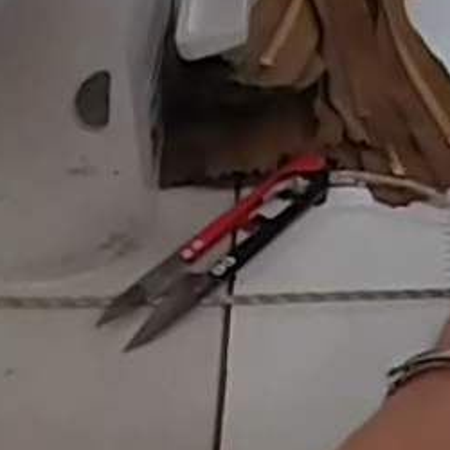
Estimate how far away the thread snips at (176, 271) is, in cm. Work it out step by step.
Opposite edges: (101, 325), (313, 155)
Physical size ≈ 9.4 cm
Apparent size = √((313 − 101)² + (325 − 155)²) = 272 px
Focal length ≈ 1090 px
Distance = focal length × physical size / apparent size = 1090 × 9.4 / 272 = 37.7 cm
